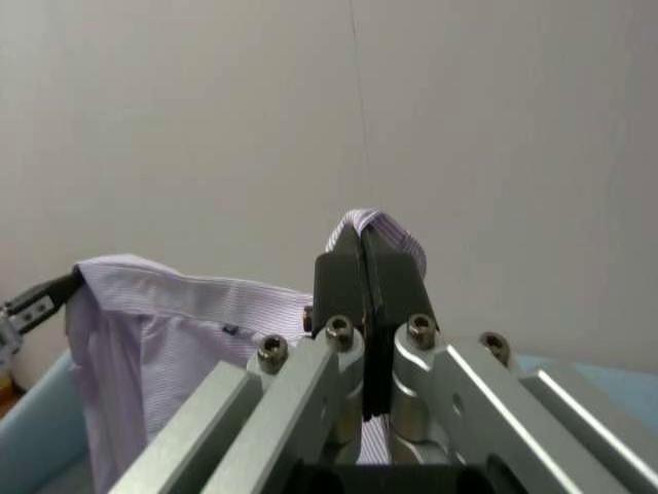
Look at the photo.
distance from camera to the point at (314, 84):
77 cm
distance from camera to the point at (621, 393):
52 cm
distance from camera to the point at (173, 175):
111 cm
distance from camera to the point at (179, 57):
97 cm
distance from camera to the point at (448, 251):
70 cm
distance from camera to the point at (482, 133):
61 cm
